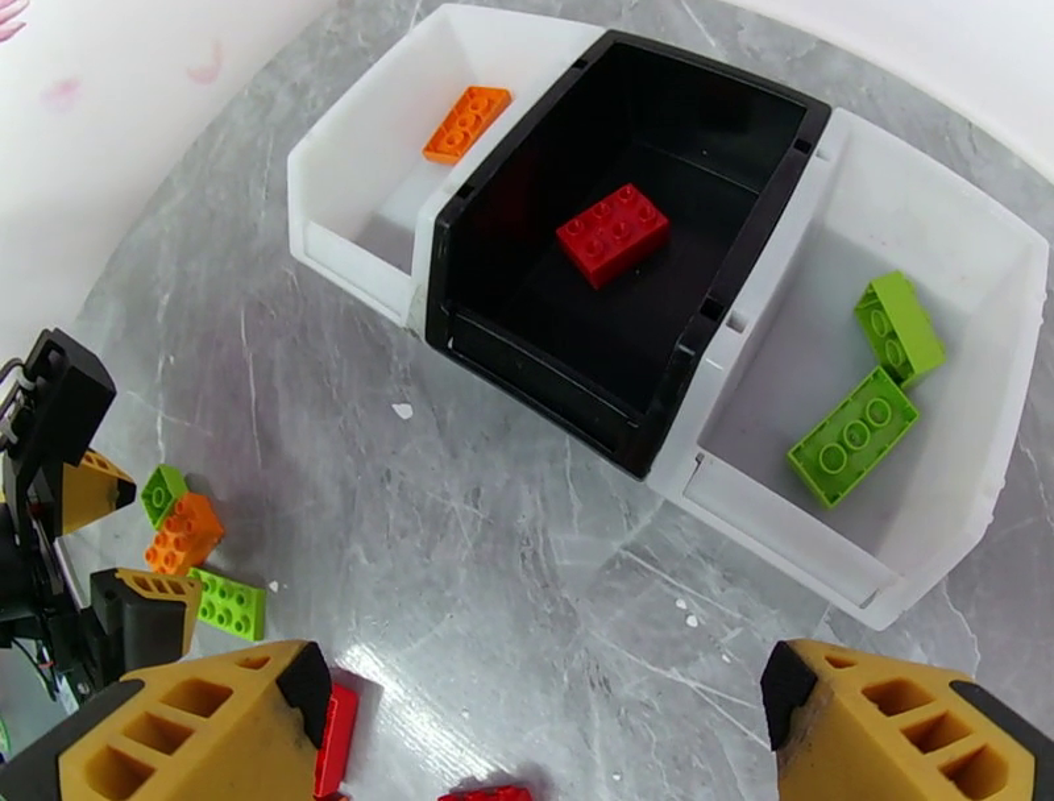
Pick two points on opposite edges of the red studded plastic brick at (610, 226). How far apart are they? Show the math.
True size ≈ 3.6 cm
Edges: (595, 204), (635, 263)
Size in the image = sqrt((635 - 595)^2 + (263 - 204)^2) = 71 px
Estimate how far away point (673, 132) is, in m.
0.268
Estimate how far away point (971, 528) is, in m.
0.138
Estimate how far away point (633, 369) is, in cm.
25.9
